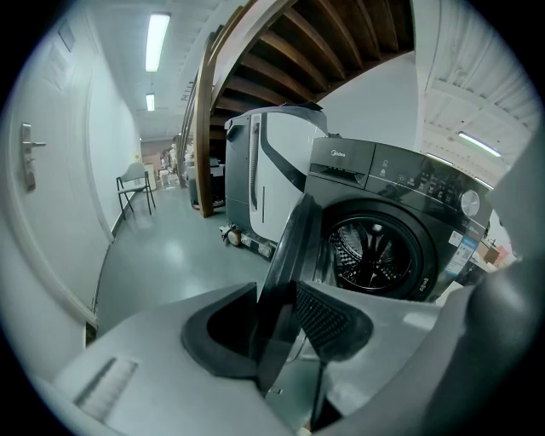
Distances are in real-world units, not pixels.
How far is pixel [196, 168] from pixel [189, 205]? 78.2 centimeters
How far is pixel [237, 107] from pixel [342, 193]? 154.4 centimeters
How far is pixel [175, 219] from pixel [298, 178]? 160.2 centimeters
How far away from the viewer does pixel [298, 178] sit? 63.5 centimeters
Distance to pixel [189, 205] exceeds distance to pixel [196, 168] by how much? 53.2 centimeters
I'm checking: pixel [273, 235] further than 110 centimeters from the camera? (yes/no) no
